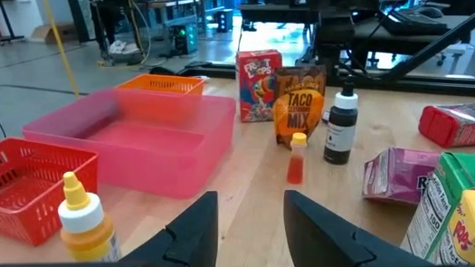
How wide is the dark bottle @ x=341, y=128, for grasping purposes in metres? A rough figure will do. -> Around 0.03 m.
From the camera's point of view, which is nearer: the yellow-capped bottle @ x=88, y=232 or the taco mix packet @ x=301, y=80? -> The yellow-capped bottle.
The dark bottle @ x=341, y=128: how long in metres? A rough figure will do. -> Around 0.11 m.
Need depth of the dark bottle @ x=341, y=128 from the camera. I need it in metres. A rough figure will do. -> Around 0.38 m.
